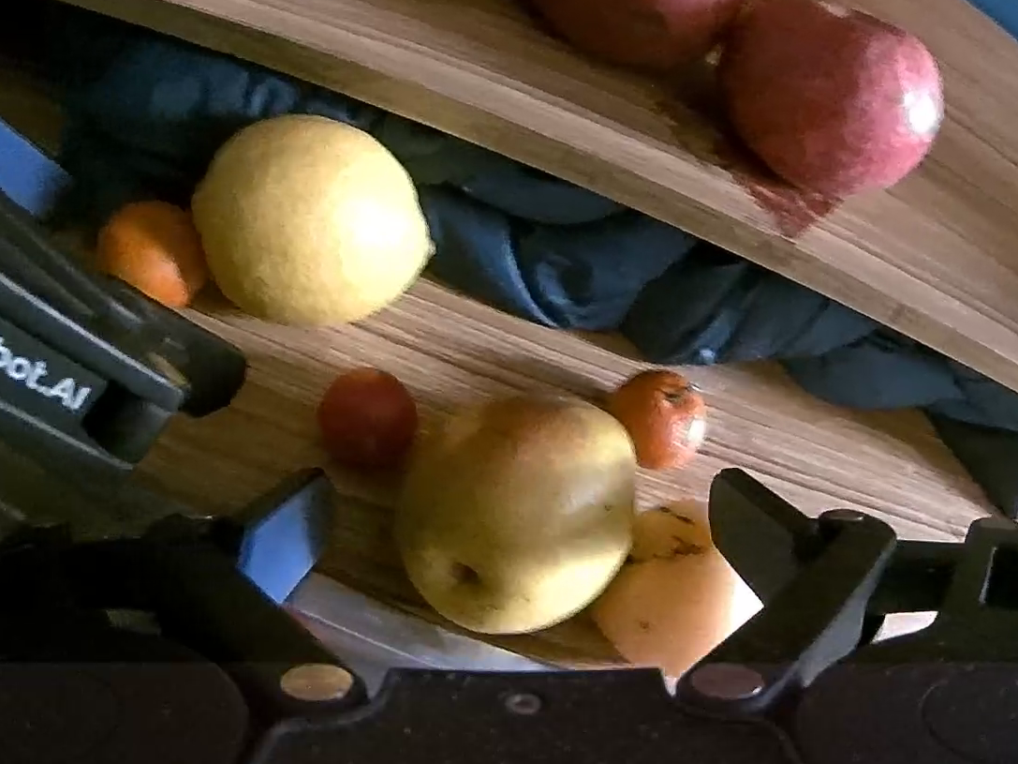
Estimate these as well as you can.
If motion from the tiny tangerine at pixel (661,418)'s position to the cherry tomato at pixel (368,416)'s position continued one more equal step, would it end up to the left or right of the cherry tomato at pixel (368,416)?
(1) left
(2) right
(1)
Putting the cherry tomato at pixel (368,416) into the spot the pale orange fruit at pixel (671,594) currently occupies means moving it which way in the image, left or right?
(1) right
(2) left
(1)
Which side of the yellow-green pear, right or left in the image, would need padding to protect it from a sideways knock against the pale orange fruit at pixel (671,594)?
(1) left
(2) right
(2)
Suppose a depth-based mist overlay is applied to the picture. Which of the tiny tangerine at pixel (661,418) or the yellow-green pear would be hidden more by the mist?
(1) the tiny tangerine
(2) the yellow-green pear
(1)
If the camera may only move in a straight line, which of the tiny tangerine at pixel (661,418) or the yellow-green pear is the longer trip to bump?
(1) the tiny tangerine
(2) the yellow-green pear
(1)
